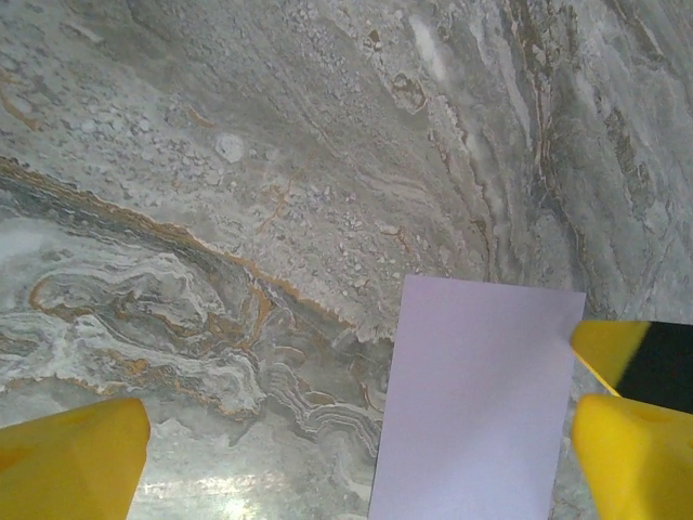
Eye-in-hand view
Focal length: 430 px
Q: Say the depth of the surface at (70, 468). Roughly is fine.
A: I'd say 7 cm.
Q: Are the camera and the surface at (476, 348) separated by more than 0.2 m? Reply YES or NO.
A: YES
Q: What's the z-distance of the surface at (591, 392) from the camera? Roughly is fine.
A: Depth: 36 cm.
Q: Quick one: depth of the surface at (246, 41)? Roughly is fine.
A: About 16 cm from the camera.
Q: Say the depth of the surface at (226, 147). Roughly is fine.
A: It's about 16 cm away.
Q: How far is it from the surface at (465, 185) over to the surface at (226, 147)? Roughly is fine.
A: That's roughly 13 cm.
